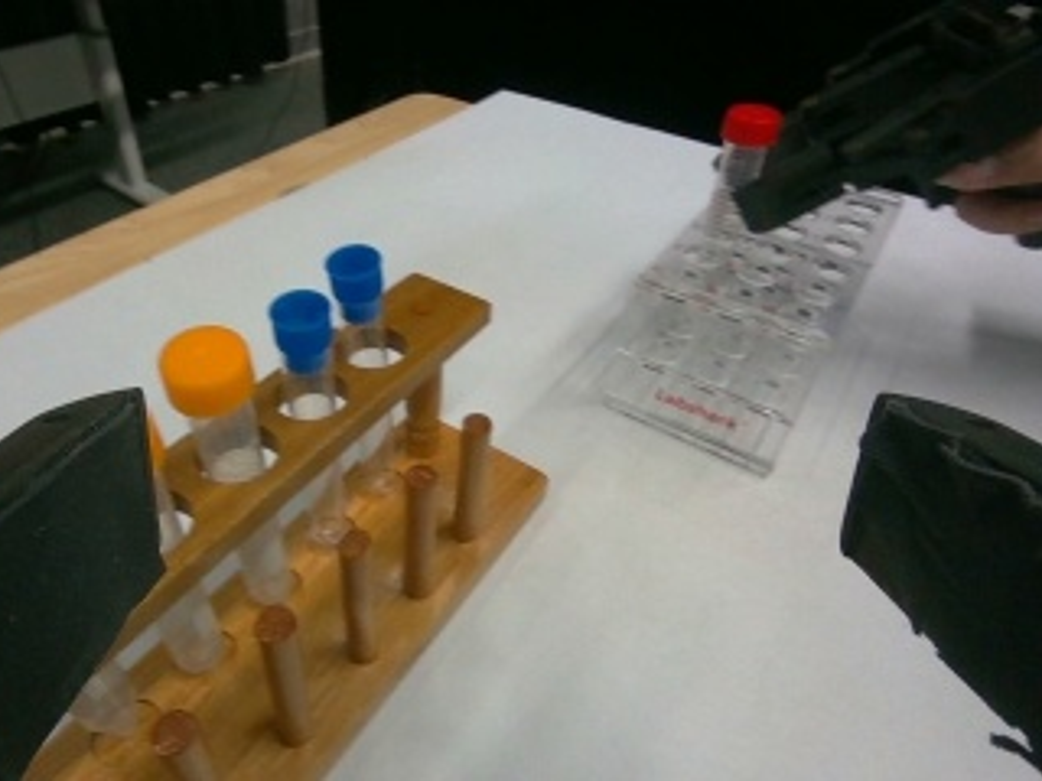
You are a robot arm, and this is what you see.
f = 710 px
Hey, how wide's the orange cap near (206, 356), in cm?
Maybe 2 cm.

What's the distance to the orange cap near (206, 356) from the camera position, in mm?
The camera is 161 mm from the orange cap near (206, 356).

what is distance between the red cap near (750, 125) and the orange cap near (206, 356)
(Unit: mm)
240 mm

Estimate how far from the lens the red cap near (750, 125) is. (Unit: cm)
Roughly 28 cm from the viewpoint.

